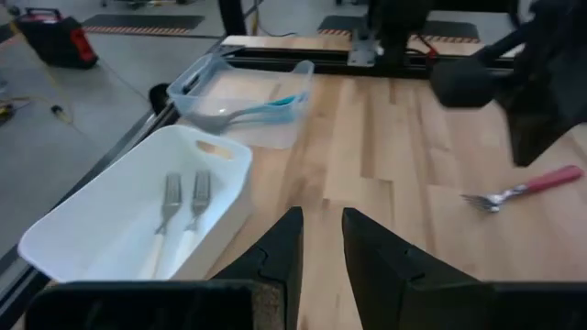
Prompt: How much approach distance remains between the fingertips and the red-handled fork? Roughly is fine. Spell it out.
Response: Twenty-three centimetres.

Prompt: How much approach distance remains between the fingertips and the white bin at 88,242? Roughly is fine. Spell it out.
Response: Seventeen centimetres.

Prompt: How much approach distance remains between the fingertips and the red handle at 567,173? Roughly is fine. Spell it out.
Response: Twenty-six centimetres.

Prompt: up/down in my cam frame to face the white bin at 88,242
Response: Down.

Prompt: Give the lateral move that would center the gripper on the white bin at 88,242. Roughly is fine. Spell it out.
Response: Twenty-three centimetres left.

